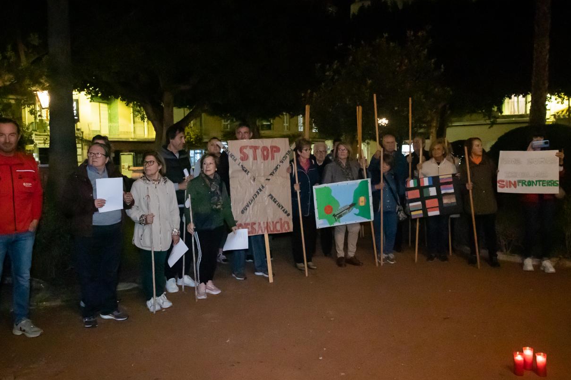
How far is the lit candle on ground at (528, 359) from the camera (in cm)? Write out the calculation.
Edge pixels: (527, 346), (527, 370)
Actual span ≈ 20.2 cm
Span in pixels = 370 − 346 = 24 px
Focal length ≈ 490 px
Distance from the camera = focal length × actual span / span in pixels = 490 × 20.2 / 24 = 412.4 cm
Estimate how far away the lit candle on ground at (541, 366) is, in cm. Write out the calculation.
Edge pixels: (541, 352), (540, 376)
Actual span ≈ 20.2 cm
Span in pixels = √((541 − 540)² + (376 − 352)²) = 24 px
Distance from the camera = focal length × actual span / span in pixels = 490 × 20.2 / 24 = 412.4 cm
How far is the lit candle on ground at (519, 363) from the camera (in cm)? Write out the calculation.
Edge pixels: (518, 351), (519, 376)
Actual span ≈ 20.7 cm
Span in pixels = √((519 − 518)² + (376 − 351)²) = 25 px
Distance from the camera = focal length × actual span / span in pixels = 490 × 20.7 / 25 = 405.7 cm
